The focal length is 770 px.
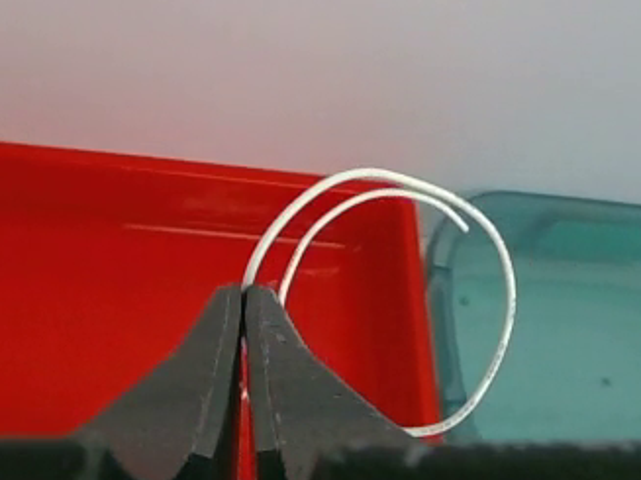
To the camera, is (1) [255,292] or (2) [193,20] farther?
(2) [193,20]

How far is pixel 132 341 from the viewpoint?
56.2 centimetres

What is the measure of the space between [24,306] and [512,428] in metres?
0.39

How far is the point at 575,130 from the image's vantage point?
1.843 feet

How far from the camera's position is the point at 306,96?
1.672 ft

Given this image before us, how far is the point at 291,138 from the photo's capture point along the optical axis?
0.55 m

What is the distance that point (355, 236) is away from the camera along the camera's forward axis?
632 millimetres

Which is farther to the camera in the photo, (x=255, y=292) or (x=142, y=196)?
(x=142, y=196)

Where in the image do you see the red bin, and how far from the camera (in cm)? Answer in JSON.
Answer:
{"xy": [10, 300], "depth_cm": 55.1}

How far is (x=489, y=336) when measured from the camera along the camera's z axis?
25.81 inches

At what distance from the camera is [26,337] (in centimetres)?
54.1

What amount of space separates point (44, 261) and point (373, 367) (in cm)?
26.9

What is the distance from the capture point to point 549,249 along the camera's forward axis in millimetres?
688

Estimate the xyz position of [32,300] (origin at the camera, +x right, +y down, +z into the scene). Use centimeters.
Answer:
(-22.3, 4.7, 55.5)

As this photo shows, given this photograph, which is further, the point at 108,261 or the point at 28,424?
the point at 108,261

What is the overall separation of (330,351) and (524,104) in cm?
23.6

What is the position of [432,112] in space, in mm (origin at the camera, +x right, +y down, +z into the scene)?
(73, -88, 533)

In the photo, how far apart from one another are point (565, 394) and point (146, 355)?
347 millimetres
